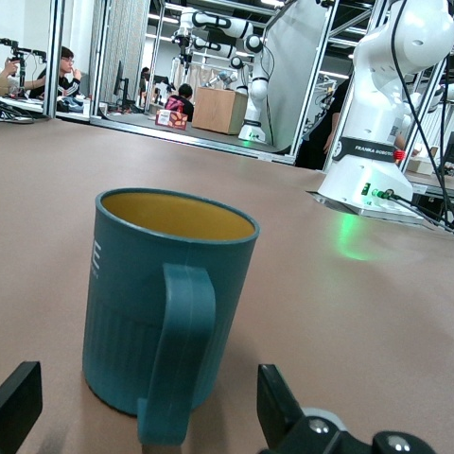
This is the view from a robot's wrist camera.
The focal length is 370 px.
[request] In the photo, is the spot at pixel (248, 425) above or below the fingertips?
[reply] below
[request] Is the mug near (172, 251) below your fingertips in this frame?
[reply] no
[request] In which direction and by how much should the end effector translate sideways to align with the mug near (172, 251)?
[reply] 0.4 inches to the right
